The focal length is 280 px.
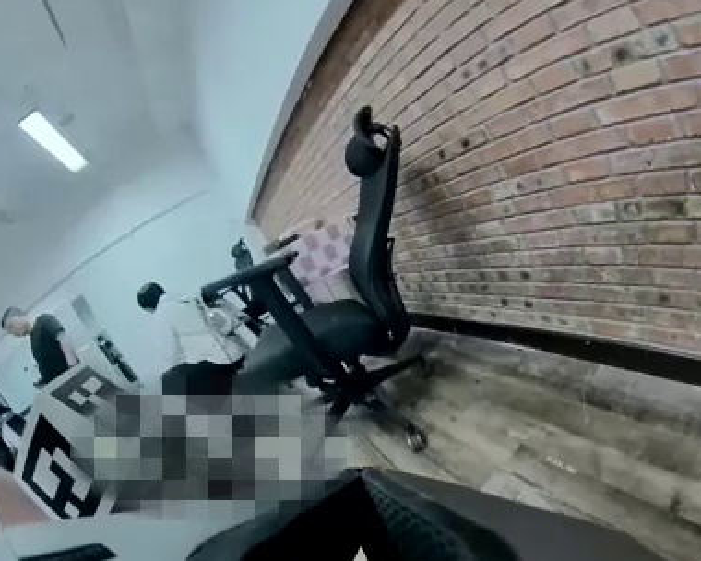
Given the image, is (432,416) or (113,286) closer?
(432,416)

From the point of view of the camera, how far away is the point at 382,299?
84.4 cm

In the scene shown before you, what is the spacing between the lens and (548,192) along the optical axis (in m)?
0.670

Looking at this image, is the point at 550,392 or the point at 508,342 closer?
the point at 550,392

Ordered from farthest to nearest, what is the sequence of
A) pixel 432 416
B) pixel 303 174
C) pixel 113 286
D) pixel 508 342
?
pixel 113 286 → pixel 303 174 → pixel 508 342 → pixel 432 416

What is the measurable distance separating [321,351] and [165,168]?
4.001 meters

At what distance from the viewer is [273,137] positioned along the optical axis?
172.4cm

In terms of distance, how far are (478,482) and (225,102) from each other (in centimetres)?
273.0

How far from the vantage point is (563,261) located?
0.710 m

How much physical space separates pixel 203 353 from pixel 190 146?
3297 mm

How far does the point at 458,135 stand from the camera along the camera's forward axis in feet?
2.729

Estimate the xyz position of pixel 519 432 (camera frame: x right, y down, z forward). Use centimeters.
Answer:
(48.7, 42.2, 63.8)

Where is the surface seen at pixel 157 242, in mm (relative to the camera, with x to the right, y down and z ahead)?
(-2565, -582, 3379)

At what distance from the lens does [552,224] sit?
698 mm

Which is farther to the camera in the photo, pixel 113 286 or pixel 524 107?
pixel 113 286

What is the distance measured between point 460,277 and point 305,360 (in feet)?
2.434

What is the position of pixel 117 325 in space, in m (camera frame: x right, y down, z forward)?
(-3.134, 0.479, 3.105)

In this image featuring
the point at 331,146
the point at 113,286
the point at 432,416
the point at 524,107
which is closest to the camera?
the point at 524,107

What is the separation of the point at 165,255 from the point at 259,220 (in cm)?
135.7

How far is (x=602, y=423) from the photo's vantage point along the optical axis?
0.510m

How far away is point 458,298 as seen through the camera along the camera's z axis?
1.206 meters

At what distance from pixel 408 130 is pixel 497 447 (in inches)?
43.46

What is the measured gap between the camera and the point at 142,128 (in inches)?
119.29
